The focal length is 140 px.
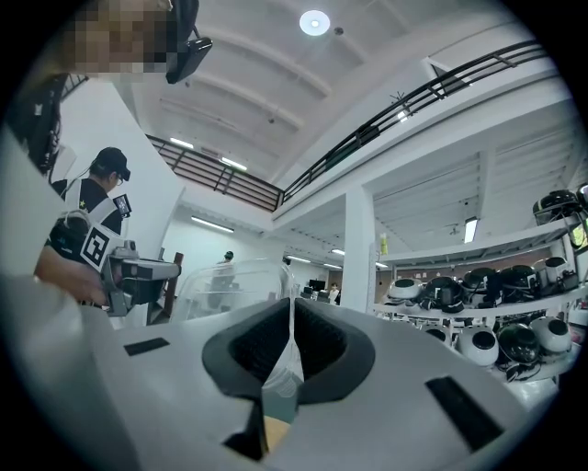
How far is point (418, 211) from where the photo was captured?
1.919 meters

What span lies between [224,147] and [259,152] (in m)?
1.667

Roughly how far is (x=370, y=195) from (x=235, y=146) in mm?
6071

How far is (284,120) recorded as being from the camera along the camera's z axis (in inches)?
159.72

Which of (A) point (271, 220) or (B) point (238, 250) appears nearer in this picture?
(A) point (271, 220)

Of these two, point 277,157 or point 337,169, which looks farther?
point 277,157

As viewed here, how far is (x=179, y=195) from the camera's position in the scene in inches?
51.85

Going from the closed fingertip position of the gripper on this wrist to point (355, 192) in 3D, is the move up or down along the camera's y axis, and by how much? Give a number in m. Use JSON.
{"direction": "up", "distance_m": 0.502}

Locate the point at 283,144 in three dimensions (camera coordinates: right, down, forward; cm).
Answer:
(-43.7, -347.6, 498.8)

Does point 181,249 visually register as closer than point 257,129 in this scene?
Yes

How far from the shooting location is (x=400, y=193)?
1713mm

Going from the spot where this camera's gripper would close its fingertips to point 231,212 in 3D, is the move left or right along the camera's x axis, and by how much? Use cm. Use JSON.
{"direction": "left", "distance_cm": 144.7}

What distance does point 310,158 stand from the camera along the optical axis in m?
5.490

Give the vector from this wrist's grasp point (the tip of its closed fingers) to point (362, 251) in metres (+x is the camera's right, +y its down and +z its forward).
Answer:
(0.651, 0.131, 1.122)

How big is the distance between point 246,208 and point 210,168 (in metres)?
1.398

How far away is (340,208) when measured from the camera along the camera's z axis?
1.955 metres

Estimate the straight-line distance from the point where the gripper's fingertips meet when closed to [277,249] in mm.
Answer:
4742

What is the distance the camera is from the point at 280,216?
316.4 centimetres

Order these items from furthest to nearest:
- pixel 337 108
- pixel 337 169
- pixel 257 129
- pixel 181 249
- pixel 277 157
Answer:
pixel 277 157, pixel 257 129, pixel 181 249, pixel 337 108, pixel 337 169

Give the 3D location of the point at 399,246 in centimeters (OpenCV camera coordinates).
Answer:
(307.2, 40.8, 349.5)

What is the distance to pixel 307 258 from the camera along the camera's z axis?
6.498m

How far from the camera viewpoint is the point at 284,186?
701.8 centimetres

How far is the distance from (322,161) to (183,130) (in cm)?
641.2

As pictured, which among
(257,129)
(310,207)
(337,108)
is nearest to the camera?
(310,207)

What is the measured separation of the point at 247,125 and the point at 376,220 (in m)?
5.337

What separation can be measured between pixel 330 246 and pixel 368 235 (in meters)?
3.260

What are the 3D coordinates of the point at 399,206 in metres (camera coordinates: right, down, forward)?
(1.754, -0.429, 1.982)
